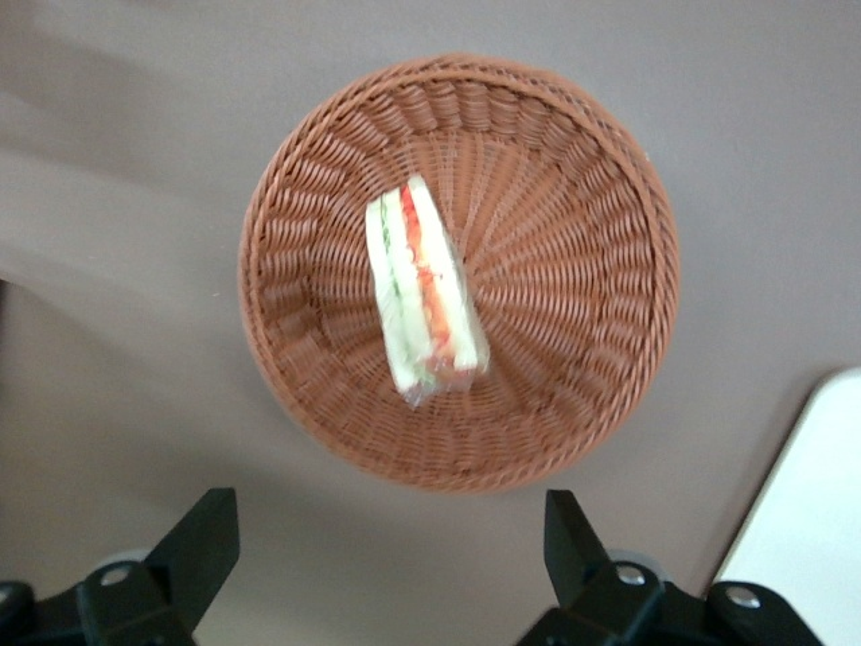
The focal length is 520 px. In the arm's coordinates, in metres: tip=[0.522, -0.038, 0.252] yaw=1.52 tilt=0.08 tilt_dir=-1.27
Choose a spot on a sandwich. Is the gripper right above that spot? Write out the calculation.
Sandwich: pixel (423, 299)
Where the gripper would land: (427, 381)
Gap right in the picture ≈ -0.003 m
Gap up in the picture ≈ 0.043 m
Picture right, in the arm's axes = (cos(yaw), sin(yaw)) = (cos(1.52), sin(1.52)) = (0.051, 0.999)
Picture up, in the arm's axes = (-sin(yaw), cos(yaw)) = (-0.999, 0.051)
Move = gap right × picture right + gap up × picture up = -0.003 × (0.051, 0.999) + 0.043 × (-0.999, 0.051) = (-0.043, -0.001) m
Target = tip + move = (0.522, -0.038) + (-0.043, -0.001) = (0.479, -0.039) m
Distance to move = √((-0.043)² + (-0.001)²) = 0.043 m
Lined up (within 0.02 m)? 0.043 ≥ 0.02, so no
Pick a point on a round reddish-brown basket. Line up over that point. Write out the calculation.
Round reddish-brown basket: pixel (577, 217)
Where the gripper would land: (427, 381)
Gap right in the picture ≈ 0.100 m
Gap up in the picture ≈ 0.089 m
Picture right, in the arm's axes = (cos(yaw), sin(yaw)) = (cos(1.52), sin(1.52)) = (0.051, 0.999)
Picture up, in the arm's axes = (-sin(yaw), cos(yaw)) = (-0.999, 0.051)
Move = gap right × picture right + gap up × picture up = 0.100 × (0.051, 0.999) + 0.089 × (-0.999, 0.051) = (-0.084, 0.104) m
Target = tip + move = (0.522, -0.038) + (-0.084, 0.104) = (0.438, 0.066) m
Distance to move = √((-0.084)² + 0.104²) = 0.134 m
Lined up to begin with (within 0.02 m)? 0.134 ≥ 0.02, so no
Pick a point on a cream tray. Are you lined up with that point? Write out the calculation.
Cream tray: pixel (807, 512)
Where the gripper would land: (427, 381)
Gap right in the picture ≈ 0.298 m
Gap up in the picture ≈ -0.145 m
Picture right, in the arm's axes = (cos(yaw), sin(yaw)) = (cos(1.52), sin(1.52)) = (0.051, 0.999)
Picture up, in the arm's axes = (-sin(yaw), cos(yaw)) = (-0.999, 0.051)
Move = gap right × picture right + gap up × picture up = 0.298 × (0.051, 0.999) + (-0.145) × (-0.999, 0.051) = (0.160, 0.290) m
Target = tip + move = (0.522, -0.038) + (0.160, 0.290) = (0.682, 0.252) m
Distance to move = √(0.160² + 0.290²) = 0.331 m
Lined up (within 0.02 m)? 0.331 ≥ 0.02, so no
